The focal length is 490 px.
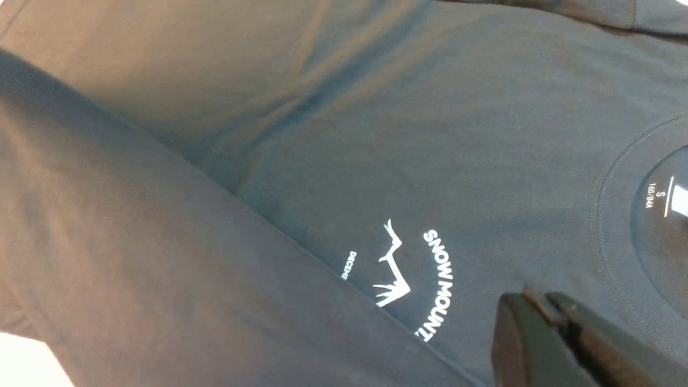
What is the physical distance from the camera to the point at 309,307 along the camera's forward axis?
1.073 feet

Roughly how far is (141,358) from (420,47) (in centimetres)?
31.7

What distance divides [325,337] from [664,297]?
215mm

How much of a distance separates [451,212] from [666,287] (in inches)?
5.58

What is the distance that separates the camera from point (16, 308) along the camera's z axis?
0.353m

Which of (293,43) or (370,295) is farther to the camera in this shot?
(293,43)

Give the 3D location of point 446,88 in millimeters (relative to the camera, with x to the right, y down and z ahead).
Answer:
(74, -91, 390)

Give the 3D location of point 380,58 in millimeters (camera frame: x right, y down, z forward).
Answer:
(22, -121, 409)

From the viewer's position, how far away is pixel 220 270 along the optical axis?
341 millimetres

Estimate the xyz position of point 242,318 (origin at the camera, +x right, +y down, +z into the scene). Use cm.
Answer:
(-7.5, 7.8, 32.9)

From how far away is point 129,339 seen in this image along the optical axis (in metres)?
0.331

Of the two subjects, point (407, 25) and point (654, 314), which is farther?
point (407, 25)

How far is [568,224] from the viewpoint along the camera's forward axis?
0.334 meters

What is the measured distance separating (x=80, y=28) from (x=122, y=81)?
88 millimetres

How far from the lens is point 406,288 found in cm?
32.8

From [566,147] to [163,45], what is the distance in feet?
1.152

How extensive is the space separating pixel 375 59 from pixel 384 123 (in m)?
0.063

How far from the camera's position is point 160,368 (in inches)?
12.68

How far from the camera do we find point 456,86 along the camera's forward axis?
39.0 cm

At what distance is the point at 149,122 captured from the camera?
1.336 ft

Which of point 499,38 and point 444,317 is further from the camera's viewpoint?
point 499,38
